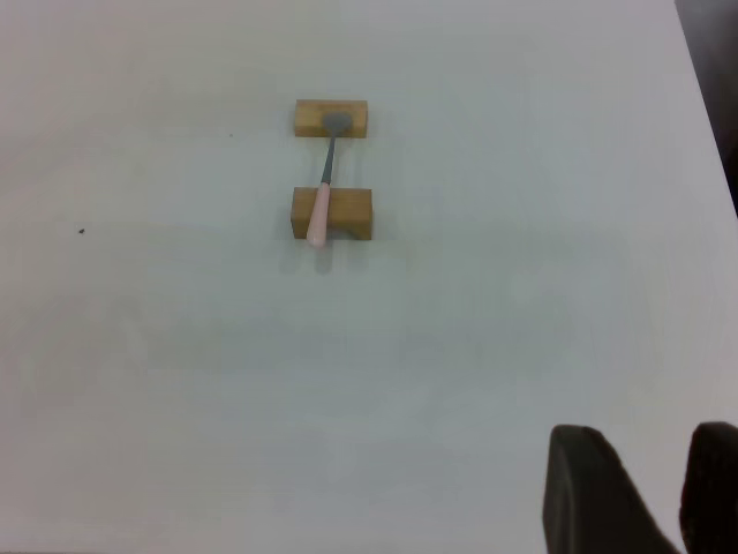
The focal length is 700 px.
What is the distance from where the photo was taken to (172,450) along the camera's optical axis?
1.540 ft

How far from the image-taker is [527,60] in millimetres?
659

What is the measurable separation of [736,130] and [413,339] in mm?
796

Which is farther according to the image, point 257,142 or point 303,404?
point 257,142

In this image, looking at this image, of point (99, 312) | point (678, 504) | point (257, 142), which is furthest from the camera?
point (257, 142)

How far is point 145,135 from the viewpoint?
0.61 metres

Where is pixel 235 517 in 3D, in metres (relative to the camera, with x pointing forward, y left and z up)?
(0.448, 0.081, -0.149)

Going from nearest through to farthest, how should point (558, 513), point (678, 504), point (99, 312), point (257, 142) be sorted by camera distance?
point (558, 513) → point (678, 504) → point (99, 312) → point (257, 142)

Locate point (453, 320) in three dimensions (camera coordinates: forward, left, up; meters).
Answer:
(0.519, -0.067, -0.028)

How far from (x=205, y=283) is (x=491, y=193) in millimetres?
242

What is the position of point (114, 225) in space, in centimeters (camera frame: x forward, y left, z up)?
(56.2, 19.8, 4.6)

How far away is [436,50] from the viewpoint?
2.186 feet

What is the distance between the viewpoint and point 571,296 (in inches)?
20.88

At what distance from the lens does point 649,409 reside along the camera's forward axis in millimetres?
485

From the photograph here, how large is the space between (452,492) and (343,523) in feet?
0.24

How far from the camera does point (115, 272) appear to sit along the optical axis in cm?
53.9

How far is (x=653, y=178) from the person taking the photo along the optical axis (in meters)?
0.59

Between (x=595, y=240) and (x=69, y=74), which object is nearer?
(x=595, y=240)

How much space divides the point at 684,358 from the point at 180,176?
0.42 m

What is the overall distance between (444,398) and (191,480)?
17.7cm

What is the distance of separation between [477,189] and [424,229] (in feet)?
0.20

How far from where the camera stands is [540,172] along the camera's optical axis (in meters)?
0.59

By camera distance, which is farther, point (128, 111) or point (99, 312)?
point (128, 111)
